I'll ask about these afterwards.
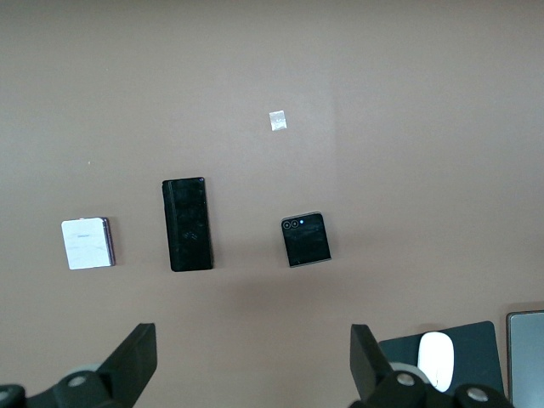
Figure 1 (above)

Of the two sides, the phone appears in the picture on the left.
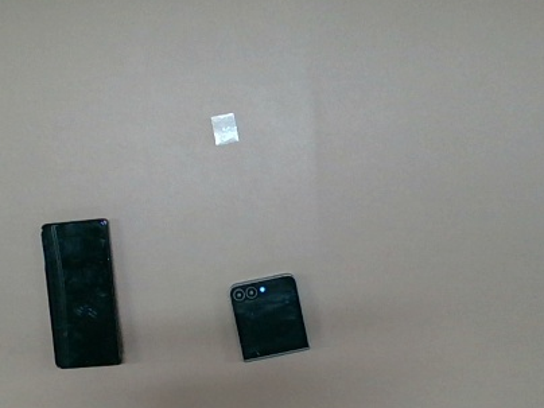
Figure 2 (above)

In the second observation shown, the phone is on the left.
